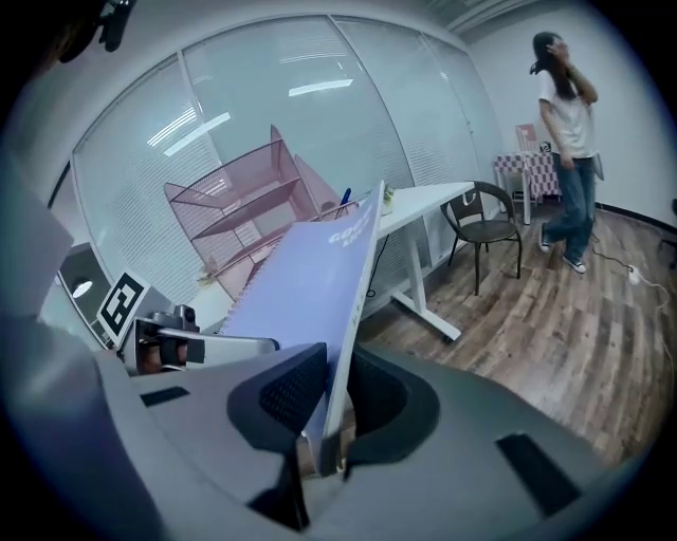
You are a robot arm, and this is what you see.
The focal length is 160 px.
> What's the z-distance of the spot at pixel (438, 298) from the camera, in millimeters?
I'd say 1037 millimeters.
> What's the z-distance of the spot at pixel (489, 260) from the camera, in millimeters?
I'd say 1053 millimeters.
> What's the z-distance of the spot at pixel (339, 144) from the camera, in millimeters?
I'd say 790 millimeters.
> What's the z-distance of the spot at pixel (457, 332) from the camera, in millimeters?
I'd say 703 millimeters.
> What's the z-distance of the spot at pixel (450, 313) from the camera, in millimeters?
I'd say 894 millimeters.
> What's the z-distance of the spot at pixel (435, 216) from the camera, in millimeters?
I'd say 1142 millimeters.
